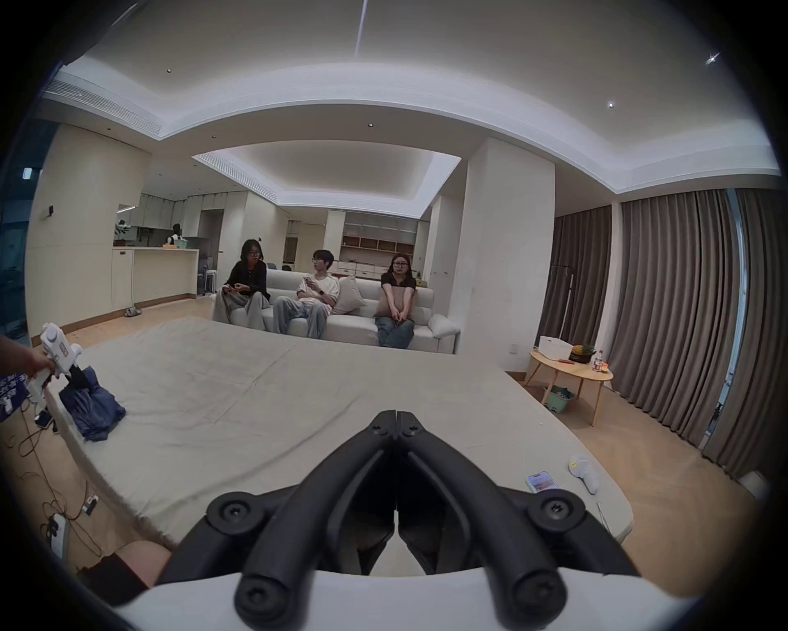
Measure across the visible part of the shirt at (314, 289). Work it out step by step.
True span ≈ 46.9 cm
Opposite edges: (297, 289), (339, 289)
Span in pixels = 339 - 297 = 42 px
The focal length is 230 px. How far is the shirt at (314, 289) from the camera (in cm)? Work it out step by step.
Distance = focal length × true span / span in pixels = 230 × 46.9 / 42 = 256.8 cm
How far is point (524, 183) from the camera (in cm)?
177.4
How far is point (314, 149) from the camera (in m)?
2.910
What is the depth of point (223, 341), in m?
0.933
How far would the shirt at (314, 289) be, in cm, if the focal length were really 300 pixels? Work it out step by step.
Distance = focal length × true span / span in pixels = 300 × 46.9 / 42 = 335.0 cm
